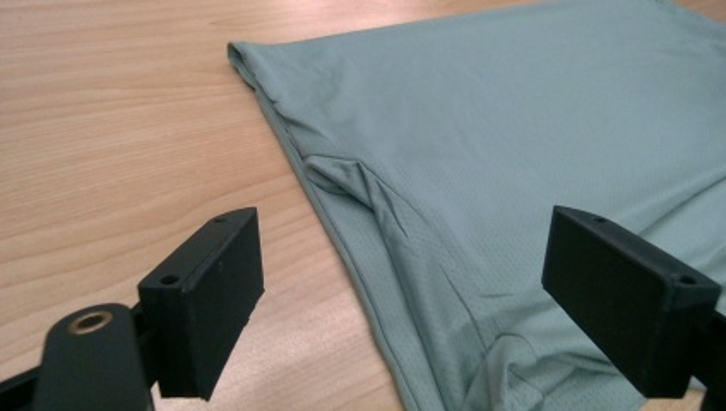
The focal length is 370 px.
From this vantage point, how far off is the point at (410, 220)? Reply in plain English. The camera is separated from the point at (410, 220) by 20.4 cm.
Depth to the point at (422, 350), please. Reply in plain English. The distance from the camera to the point at (422, 350) is 16.4 cm.
how far the garment seen at (514, 154) from the point at (511, 137)
Reply in plain English. The Euclidean distance from the garment seen at (514, 154) to the point at (511, 137) measures 1.6 cm.
depth of the point at (535, 36)
Reply in plain English. The camera depth at the point at (535, 36) is 34.8 cm.
